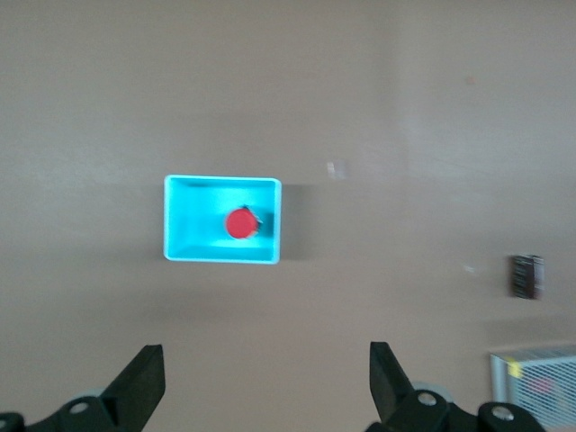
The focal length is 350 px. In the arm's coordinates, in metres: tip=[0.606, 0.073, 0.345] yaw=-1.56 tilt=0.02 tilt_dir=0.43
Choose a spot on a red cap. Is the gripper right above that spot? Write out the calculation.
Red cap: pixel (240, 223)
Going straight down, the gripper lands at: (286, 246)
Offset right in the image ≈ -0.054 m
Offset up in the image ≈ 0.040 m
Image right, in the arm's axes = (cos(yaw), sin(yaw)) = (cos(-1.56), sin(-1.56)) = (0.011, -1.000)
Image up, in the arm's axes = (-sin(yaw), cos(yaw)) = (1.000, 0.011)
Move = offset right × image right + offset up × image up = -0.054 × (0.011, -1.000) + 0.040 × (1.000, 0.011) = (0.039, 0.054) m
Target = tip + move = (0.606, 0.073) + (0.039, 0.054) = (0.645, 0.127) m
Distance to move = √(0.039² + 0.054²) = 0.067 m
Lined up (within 0.02 m)? 0.067 ≥ 0.02, so no
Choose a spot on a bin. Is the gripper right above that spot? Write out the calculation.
Bin: pixel (180, 244)
Going straight down, the gripper lands at: (286, 246)
Offset right in the image ≈ -0.145 m
Offset up in the image ≈ 0.010 m
Image right, in the arm's axes = (cos(yaw), sin(yaw)) = (cos(-1.56), sin(-1.56)) = (0.011, -1.000)
Image up, in the arm's axes = (-sin(yaw), cos(yaw)) = (1.000, 0.011)
Move = offset right × image right + offset up × image up = -0.145 × (0.011, -1.000) + 0.010 × (1.000, 0.011) = (0.008, 0.145) m
Target = tip + move = (0.606, 0.073) + (0.008, 0.145) = (0.614, 0.218) m
Distance to move = √(0.008² + 0.145²) = 0.145 m
Lined up (within 0.02 m)? 0.145 ≥ 0.02, so no
